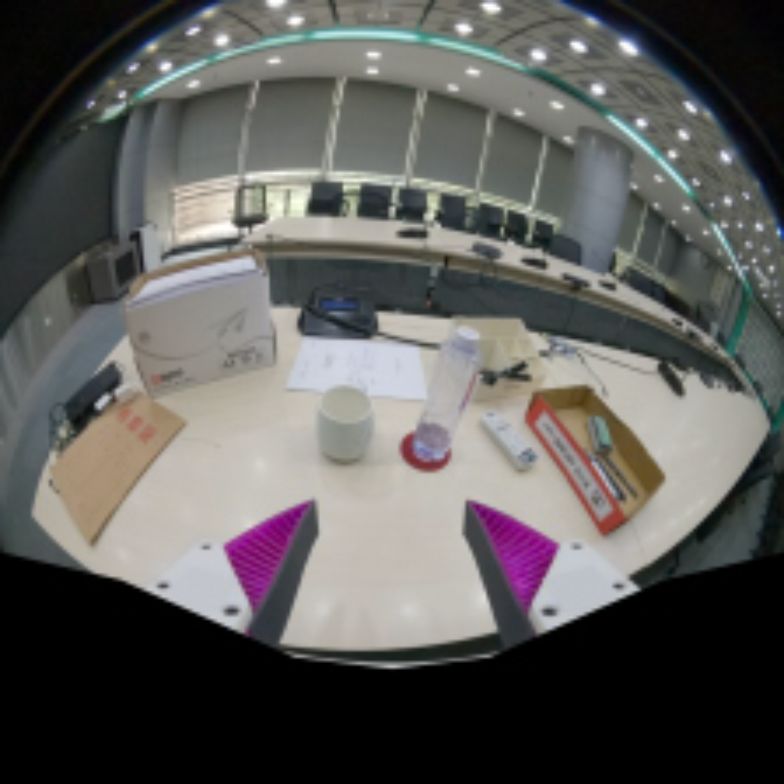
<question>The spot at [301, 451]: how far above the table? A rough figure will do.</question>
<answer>Approximately 0 mm.</answer>
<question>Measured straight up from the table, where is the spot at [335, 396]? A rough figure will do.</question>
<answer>Approximately 86 mm.</answer>
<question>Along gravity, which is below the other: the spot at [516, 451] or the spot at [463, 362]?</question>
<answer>The spot at [516, 451].</answer>
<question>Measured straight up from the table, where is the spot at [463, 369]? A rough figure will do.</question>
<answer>Approximately 195 mm.</answer>
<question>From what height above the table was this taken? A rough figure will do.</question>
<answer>Approximately 414 mm.</answer>
